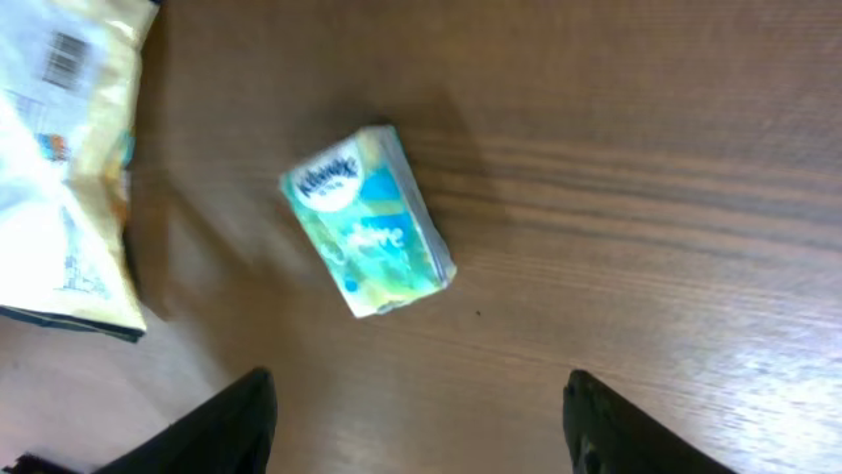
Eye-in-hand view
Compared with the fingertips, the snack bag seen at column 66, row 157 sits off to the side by 18.5cm to the left.
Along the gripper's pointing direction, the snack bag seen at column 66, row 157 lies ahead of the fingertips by 14.5cm.
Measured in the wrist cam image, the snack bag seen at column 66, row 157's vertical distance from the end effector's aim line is 1.6cm up.
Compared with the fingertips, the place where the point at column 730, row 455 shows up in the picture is lower.
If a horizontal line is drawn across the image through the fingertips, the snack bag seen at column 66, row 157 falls above it.
